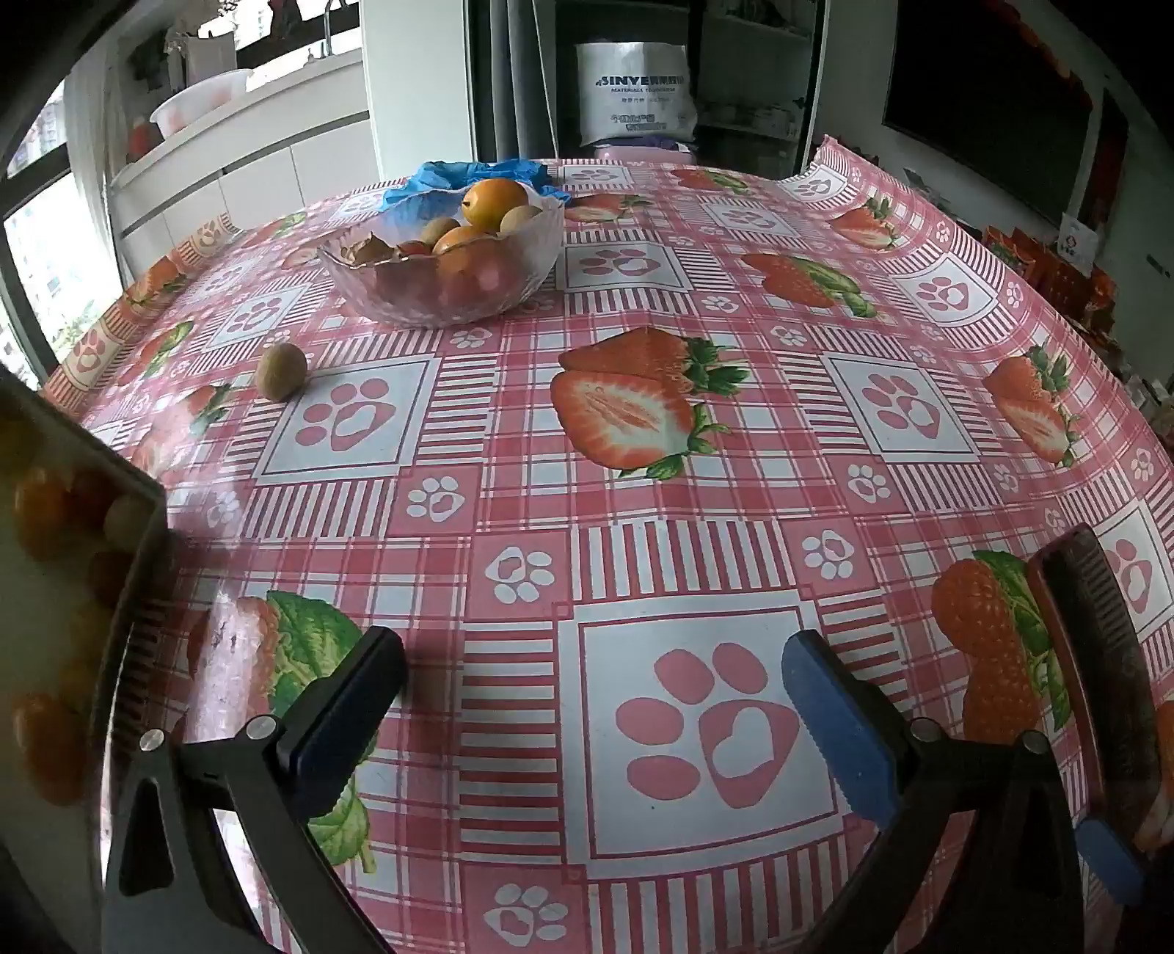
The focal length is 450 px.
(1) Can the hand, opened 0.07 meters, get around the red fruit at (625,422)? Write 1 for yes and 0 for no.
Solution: 1
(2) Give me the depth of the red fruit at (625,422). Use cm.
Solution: Somewhere near 16.2 centimeters.
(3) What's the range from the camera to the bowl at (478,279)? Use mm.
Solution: Around 176 millimeters.
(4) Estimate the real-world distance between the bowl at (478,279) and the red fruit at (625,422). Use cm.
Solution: 9.2 centimeters
